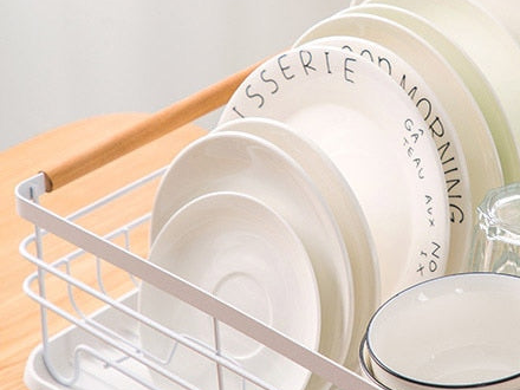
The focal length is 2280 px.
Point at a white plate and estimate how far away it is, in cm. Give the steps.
Location: (284, 199)
Edge pixels: (199, 140), (352, 333)
Span in pixels = √((352 - 199)² + (333 - 140)²) = 246 px
Real span ≈ 13.0 cm
Depth = focal length · real span / span in pixels = 2280 · 13.0 / 246 = 120.5 cm
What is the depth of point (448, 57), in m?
1.287
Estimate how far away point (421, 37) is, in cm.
127.5
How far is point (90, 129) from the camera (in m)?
1.542
